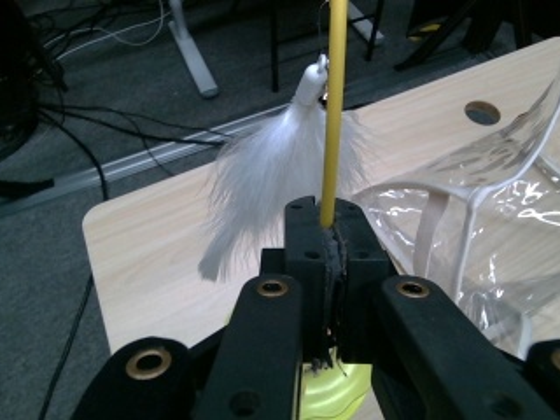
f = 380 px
Is it more than 2.4 m from the camera to point (203, 35)?
Answer:
No
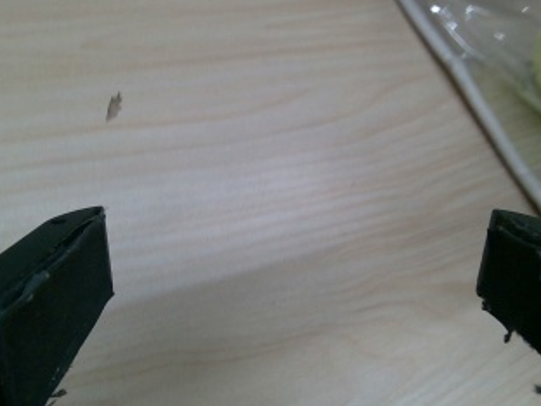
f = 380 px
Is it more than 0.3 m from the camera to point (387, 115)?
Answer:
No
